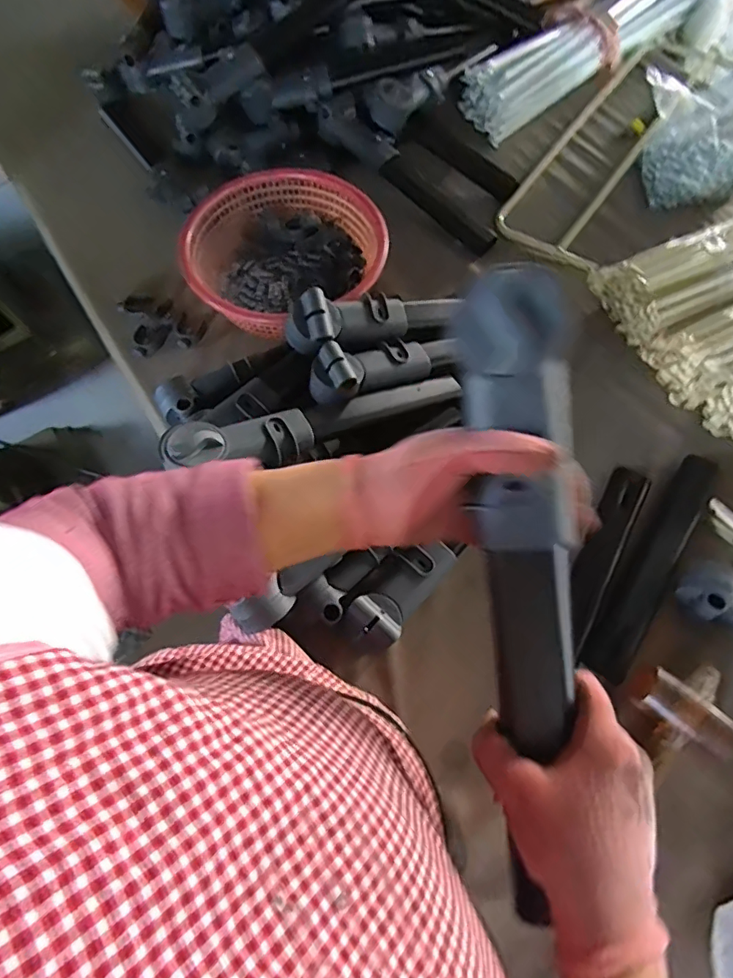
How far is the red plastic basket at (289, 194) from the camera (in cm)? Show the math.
Edges: (178, 250), (389, 250)
Real size ~ 33.2 cm
Size in the image = 389 - 178 = 211 px
Focal length ~ 510 px
Distance from the camera = focal length * real size / size in the image = 510 * 33.2 / 211 = 80.2 cm
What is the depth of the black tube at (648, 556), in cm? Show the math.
Edges: (705, 457), (597, 676)
Real size ~ 30.9 cm
Size in the image = sqrt((705 - 597)**2 + (676 - 457)**2) = 244 px
Distance from the camera = focal length * real size / size in the image = 510 * 30.9 / 244 = 64.6 cm
